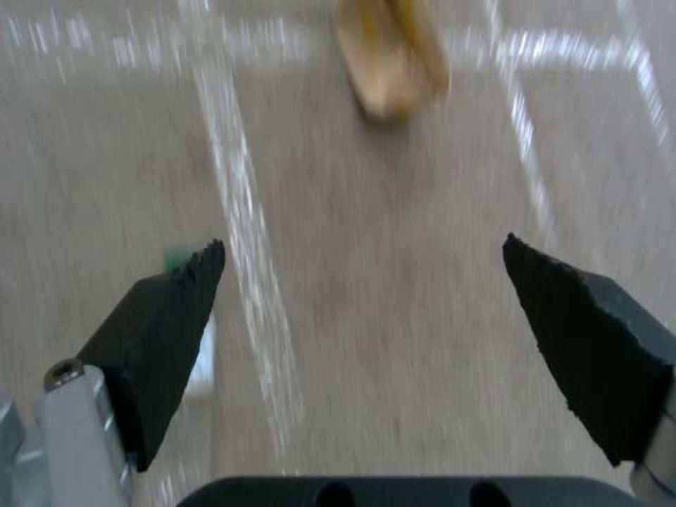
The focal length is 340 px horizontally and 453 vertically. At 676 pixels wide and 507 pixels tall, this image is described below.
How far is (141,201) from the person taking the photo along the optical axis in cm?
28.0

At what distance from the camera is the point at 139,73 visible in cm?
30.9

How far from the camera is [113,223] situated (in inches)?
10.79
